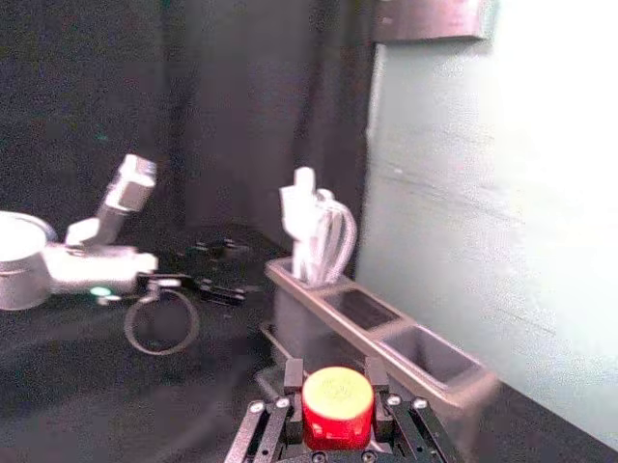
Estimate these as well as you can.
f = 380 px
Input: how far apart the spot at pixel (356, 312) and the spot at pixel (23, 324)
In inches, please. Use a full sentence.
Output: From the spot at pixel (356, 312) to the spot at pixel (23, 324) it is 18.5 in.
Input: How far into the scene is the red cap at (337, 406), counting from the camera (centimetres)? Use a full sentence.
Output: Looking through the camera, the red cap at (337, 406) is about 12.4 cm away.
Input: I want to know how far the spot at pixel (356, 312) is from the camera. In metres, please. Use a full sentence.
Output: Along the camera's viewing axis, the spot at pixel (356, 312) is 0.332 m out.
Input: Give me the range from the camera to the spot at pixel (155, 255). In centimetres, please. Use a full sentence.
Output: Looking through the camera, the spot at pixel (155, 255) is about 47.8 cm away.
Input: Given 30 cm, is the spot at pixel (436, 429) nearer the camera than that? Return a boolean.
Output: True
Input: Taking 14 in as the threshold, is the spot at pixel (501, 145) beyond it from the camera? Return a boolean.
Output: True
